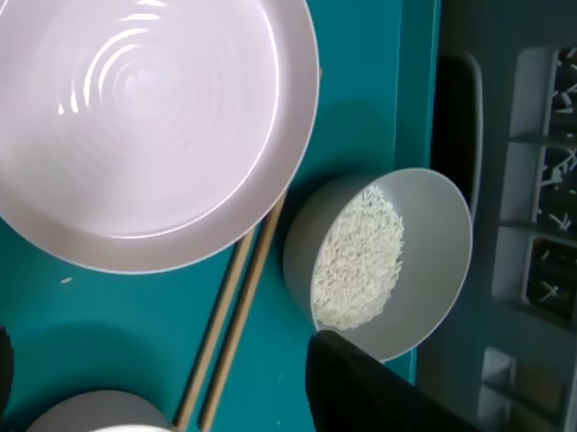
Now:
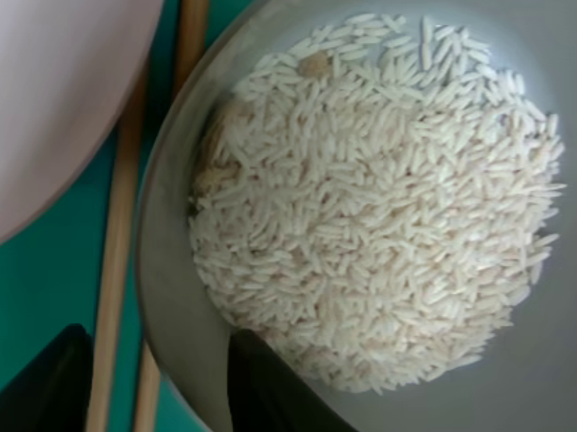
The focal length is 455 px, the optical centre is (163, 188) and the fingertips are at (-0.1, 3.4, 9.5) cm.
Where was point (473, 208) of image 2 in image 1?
[380, 251]
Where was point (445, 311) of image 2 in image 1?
[372, 292]
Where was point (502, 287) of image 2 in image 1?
[388, 282]
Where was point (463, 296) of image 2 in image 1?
[377, 286]
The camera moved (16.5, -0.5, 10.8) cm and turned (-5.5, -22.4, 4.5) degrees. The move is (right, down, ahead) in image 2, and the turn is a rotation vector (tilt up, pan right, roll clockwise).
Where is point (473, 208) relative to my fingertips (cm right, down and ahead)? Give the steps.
In image 1: (380, 251)
Lens distortion: small
With the camera's turn undone = (380, 251) rotated by (5.5, 22.4, -4.5) degrees = (667, 189)
Parallax in x = 667 - 473 = 194 px
Pixels from centre = 667 - 163 = 504 px
Depth = (focal length * move right - pixels from centre * move ahead) / parallax = (455 * 16.5 - 504 * 10.8) / 194 = (7507.5 - 5443.2) / 194 = 2064.3 / 194 = 10.6 cm
Right of the camera = (x - centre x) * depth / focal length = (473 - 163) * 10.6 / 455 = 7.2 cm
Down from the camera = (y - centre y) * depth / focal length = (208 - 188) * 10.6 / 455 = 0.5 cm
From the fingertips = (right, down, depth) - fingertips = (7.2, 0.5, 10.6) - (-0.1, 3.4, 9.5) = (7.3, -2.9, 1.1) cm
Would the fingertips close on that exact spot? no
